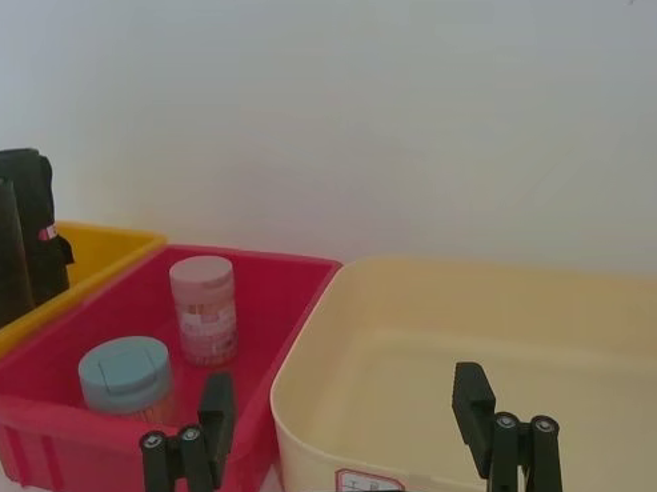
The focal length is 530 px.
the pink-lidded jar at (200,279) aperture needed: 4.6 cm
longest extent of the pink-lidded jar at (200,279): 8.9 cm
the pink-lidded jar at (200,279) camera distance: 40.0 cm
